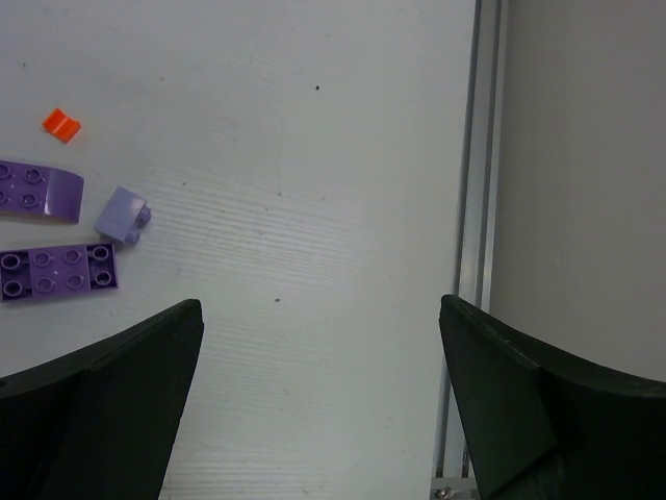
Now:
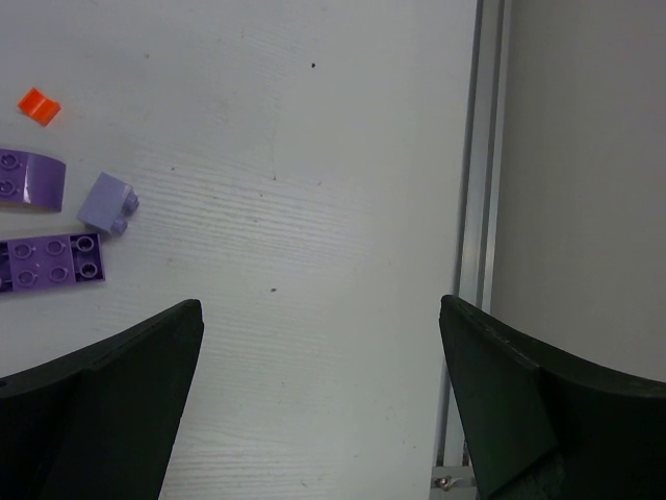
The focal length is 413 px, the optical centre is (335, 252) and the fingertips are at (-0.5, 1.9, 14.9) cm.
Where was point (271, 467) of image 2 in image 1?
[272, 473]
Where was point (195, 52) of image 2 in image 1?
[205, 75]
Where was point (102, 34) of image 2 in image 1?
[120, 59]
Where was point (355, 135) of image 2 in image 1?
[357, 152]
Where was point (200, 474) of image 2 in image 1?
[203, 478]
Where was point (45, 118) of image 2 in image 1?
[66, 136]
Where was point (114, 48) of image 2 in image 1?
[131, 72]
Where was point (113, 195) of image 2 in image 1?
[128, 208]
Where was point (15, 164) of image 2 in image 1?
[38, 178]
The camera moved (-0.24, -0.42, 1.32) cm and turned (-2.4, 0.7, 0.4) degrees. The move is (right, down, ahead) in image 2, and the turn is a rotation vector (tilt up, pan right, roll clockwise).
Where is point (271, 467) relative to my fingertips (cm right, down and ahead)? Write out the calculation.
In image 1: (272, 473)
Lens distortion: small
With the camera's turn undone = (272, 473) rotated by (2.4, -0.7, -0.4) degrees = (270, 452)
Shift in y = 452 - 467 = -15 px
Pixels from centre = 452 - 252 = 200 px
Depth = (focal length × move down - pixels from centre × move ahead) / shift = (413 × (-0.42) - 200 × 1.32) / (-15) = (-173.46 - 264) / (-15) = -437.46 / (-15) = 29.2 cm
Right of the camera = (x - centre x) × depth / focal length = (271 - 335) × 29.2 / 413 = -4.5 cm
Down from the camera = (y - centre y) × depth / focal length = (467 - 252) × 29.2 / 413 = 15.2 cm
Offset = (right, down, depth) - fingertips = (-4.5, 15.2, 29.2) - (-0.5, 1.9, 14.9) = (-4.0, 13.3, 14.3) cm
Is that point where the fingertips would close? no
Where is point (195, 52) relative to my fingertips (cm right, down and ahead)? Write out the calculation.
In image 1: (205, 75)
Lens distortion: small
With the camera's turn undone = (205, 75) rotated by (2.4, -0.7, -0.4) degrees = (196, 54)
Shift in y = 54 - 52 = 2 px, too small to triangulate
Estimated depth ≈ 30.6 cm
Right of the camera ≈ -10.5 cm
Down from the camera ≈ -15.0 cm
Offset = (right, down, depth) - fingertips = (-10.5, -15.0, 30.6) - (-0.5, 1.9, 14.9) = (-10.0, -16.9, 15.7) cm
Is that point where the fingertips would close? no
